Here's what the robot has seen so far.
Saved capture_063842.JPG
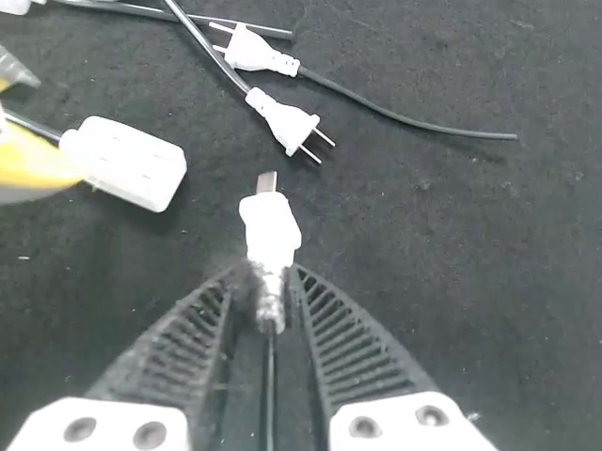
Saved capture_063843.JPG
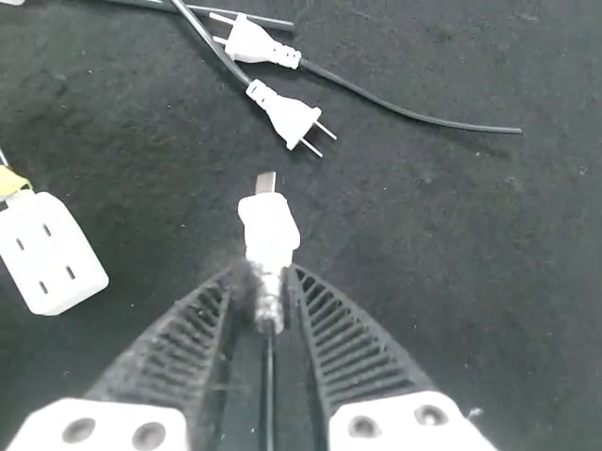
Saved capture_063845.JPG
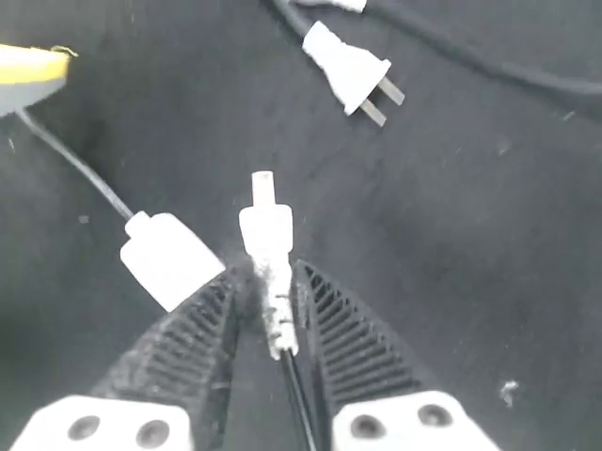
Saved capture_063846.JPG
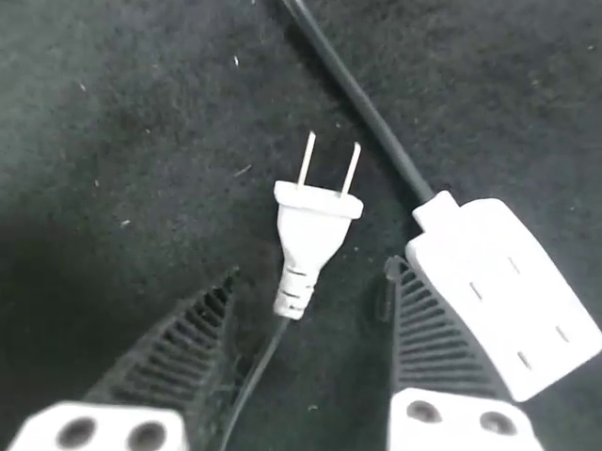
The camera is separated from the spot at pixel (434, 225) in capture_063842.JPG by 231 millimeters.
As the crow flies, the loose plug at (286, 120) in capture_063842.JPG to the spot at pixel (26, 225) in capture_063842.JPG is 134 millimeters.
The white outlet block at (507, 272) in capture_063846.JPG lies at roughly 110 millimeters from the camera.
